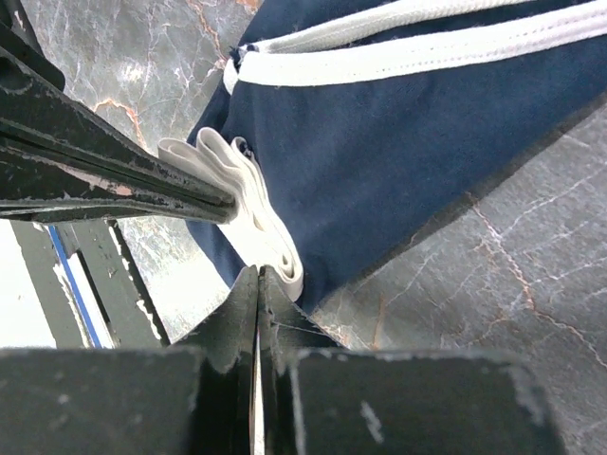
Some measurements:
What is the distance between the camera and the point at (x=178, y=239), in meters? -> 0.192 meters.
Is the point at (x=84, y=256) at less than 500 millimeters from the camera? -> Yes.
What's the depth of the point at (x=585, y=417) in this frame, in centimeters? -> 11.3 centimeters.
